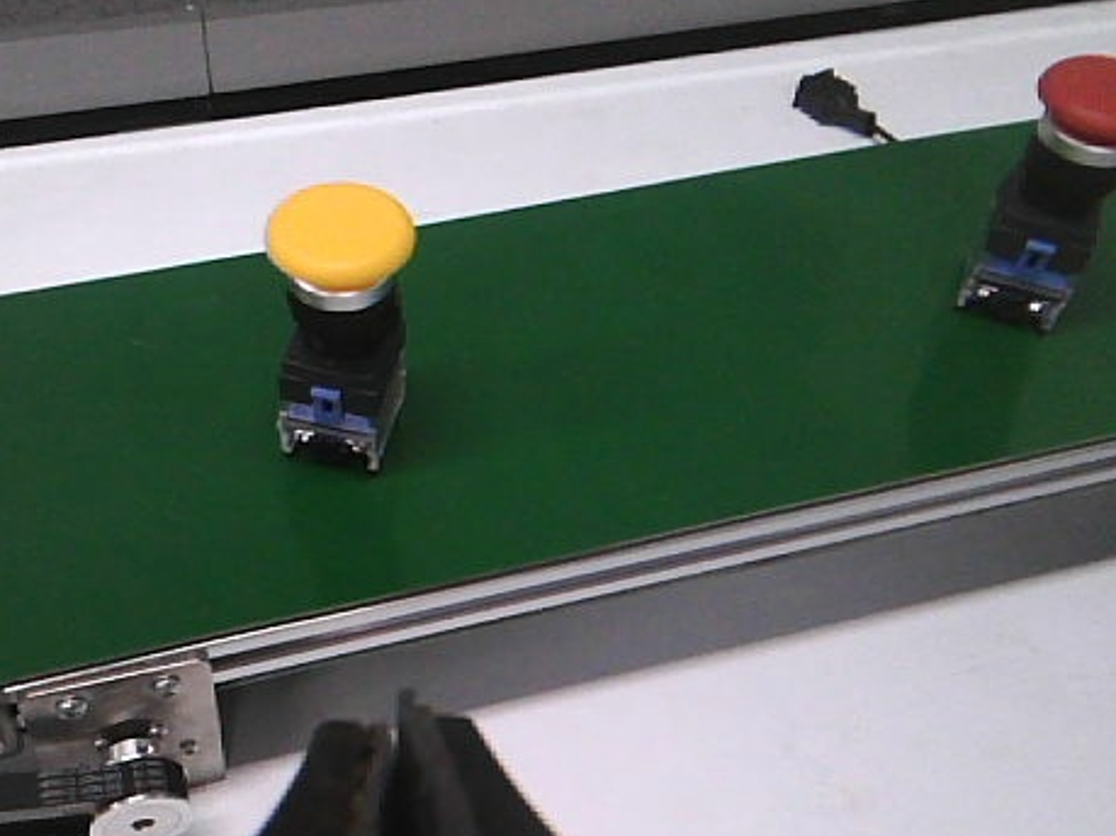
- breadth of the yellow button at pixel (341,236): 3 centimeters
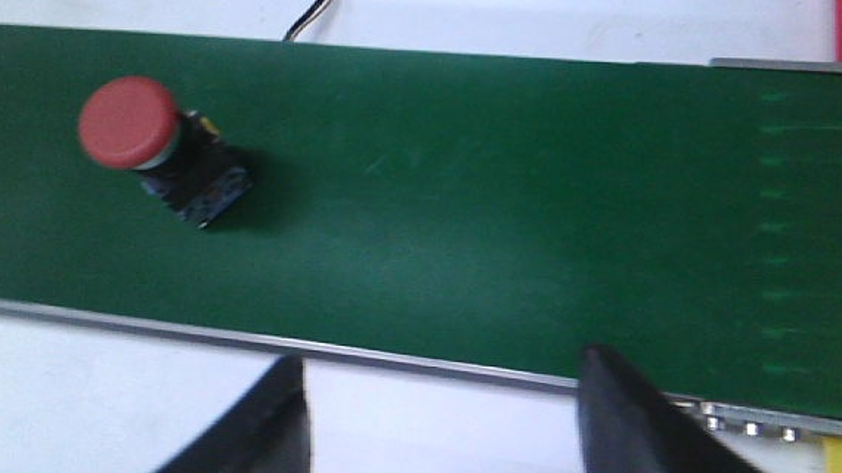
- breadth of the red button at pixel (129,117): 4 centimeters
